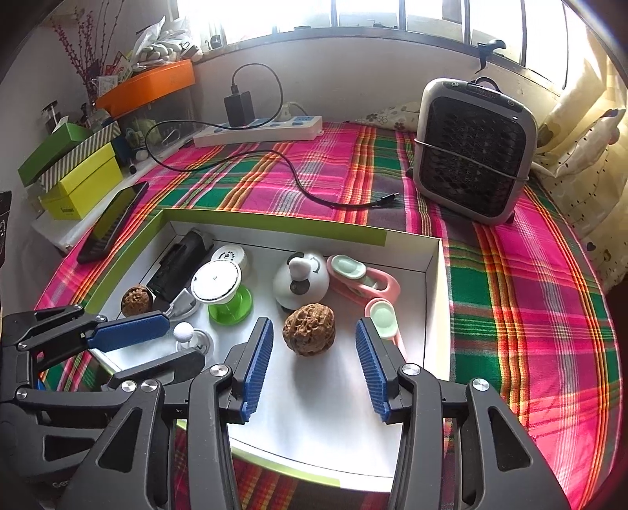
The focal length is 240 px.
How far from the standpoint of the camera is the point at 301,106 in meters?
0.45

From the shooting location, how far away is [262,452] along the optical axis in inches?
3.81

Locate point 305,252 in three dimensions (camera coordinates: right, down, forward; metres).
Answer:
(-0.004, -0.007, 0.161)

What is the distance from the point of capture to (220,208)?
0.805 ft

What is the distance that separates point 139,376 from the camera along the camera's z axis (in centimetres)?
8.1

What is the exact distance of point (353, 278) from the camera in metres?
0.14

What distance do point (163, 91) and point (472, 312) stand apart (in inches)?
25.40

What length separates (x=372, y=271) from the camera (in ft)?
0.48

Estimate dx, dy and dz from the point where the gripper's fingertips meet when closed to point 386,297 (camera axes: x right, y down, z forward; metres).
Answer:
(0.042, -0.016, 0.006)

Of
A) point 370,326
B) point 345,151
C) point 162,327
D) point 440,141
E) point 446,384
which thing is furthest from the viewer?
point 345,151

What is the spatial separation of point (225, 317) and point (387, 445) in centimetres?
12.6

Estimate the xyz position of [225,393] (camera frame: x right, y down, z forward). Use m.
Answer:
(-0.029, 0.044, 0.070)

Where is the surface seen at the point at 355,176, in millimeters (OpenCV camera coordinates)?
(51, -102, 268)

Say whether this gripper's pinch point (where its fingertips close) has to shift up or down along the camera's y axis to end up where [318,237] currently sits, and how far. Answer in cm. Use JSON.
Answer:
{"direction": "up", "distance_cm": 5.5}

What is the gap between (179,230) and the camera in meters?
0.21

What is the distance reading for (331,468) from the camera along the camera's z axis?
9.1 cm

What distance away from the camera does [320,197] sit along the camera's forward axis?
0.786ft

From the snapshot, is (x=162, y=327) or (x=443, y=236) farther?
(x=443, y=236)

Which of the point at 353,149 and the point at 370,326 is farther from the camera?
the point at 353,149

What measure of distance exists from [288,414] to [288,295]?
0.07 m

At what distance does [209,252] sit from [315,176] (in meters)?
0.15

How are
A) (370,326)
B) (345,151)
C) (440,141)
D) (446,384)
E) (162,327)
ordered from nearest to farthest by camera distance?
(446,384)
(370,326)
(162,327)
(440,141)
(345,151)

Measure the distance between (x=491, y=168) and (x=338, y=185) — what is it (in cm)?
16.4

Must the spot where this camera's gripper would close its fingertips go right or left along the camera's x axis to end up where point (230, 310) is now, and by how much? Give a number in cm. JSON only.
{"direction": "left", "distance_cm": 5.4}

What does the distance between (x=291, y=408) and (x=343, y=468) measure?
0.147 ft

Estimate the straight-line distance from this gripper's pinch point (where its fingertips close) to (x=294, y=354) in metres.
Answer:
0.02

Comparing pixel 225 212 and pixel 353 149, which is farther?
pixel 353 149
